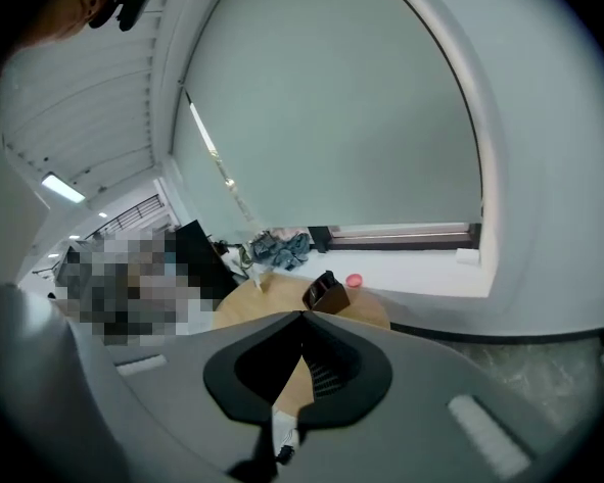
Please compute the straight-line distance between the point at (245, 185) and the point at (185, 238).
A) 0.8 meters
B) 1.8 meters
C) 1.2 meters
A) 0.8 meters
Please compute the straight-line distance between the point at (210, 110) and the point at (186, 164).
A) 2.8 meters
B) 1.5 meters
B) 1.5 meters
Please compute the straight-line distance between the point at (341, 186) and the point at (169, 183).
A) 9.5 meters
B) 3.8 meters
C) 6.0 meters
B) 3.8 meters
